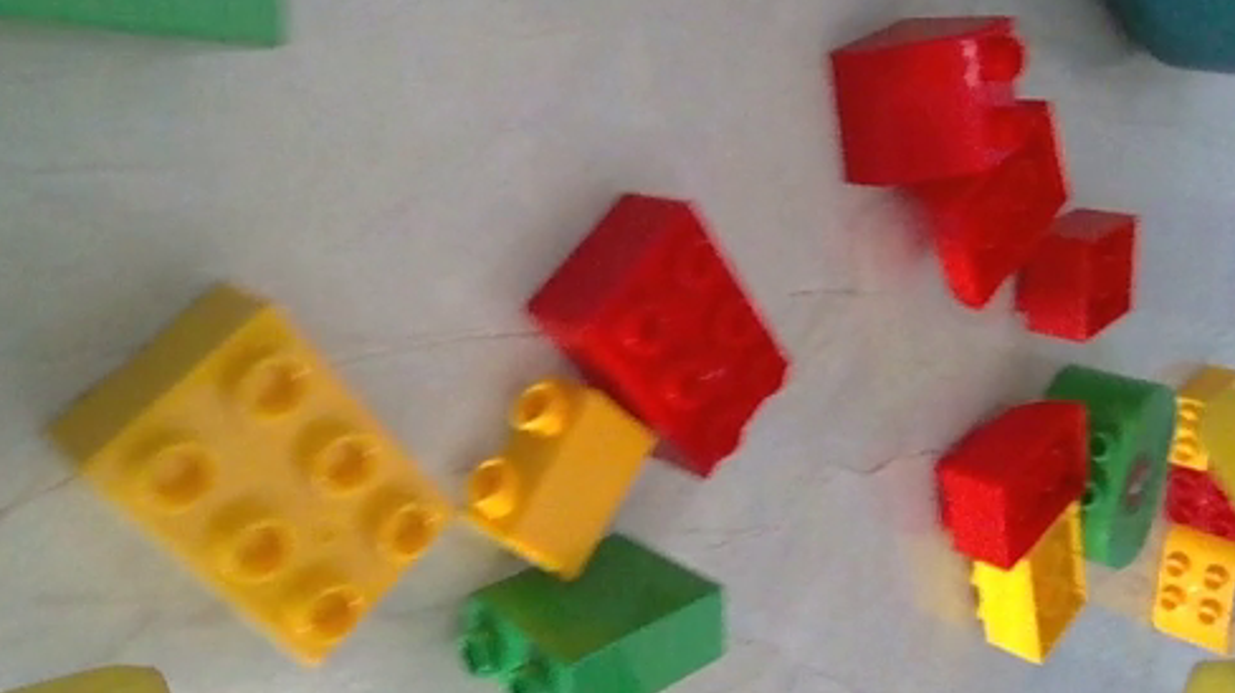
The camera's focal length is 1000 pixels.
1. To pick up the yellow brick near (221, 438), how wide is it across?
1. 3 cm 2. 2 cm
1.
2. How far does the yellow brick near (221, 438) extend at its longest?
1. 11 cm 2. 5 cm
2.
3. Quick one: the chunky green brick near (1132, 413) or the yellow brick near (221, 438), which is farther out from the camera?
1. the yellow brick 2. the chunky green brick
2.
